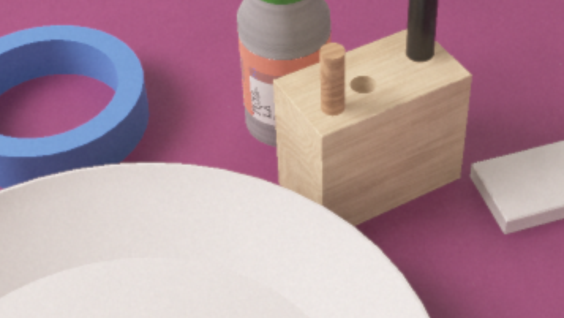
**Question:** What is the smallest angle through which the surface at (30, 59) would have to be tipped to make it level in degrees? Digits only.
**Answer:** 90

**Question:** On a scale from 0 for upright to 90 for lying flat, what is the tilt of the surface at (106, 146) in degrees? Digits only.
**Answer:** 0

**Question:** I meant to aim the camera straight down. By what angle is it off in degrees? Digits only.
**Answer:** 45

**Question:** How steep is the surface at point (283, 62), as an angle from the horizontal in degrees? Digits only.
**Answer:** 89

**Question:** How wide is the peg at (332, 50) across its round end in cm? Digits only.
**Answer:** 1.1

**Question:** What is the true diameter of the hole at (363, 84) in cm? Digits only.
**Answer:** 1.2

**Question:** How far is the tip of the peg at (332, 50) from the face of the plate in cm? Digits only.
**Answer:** 3.2

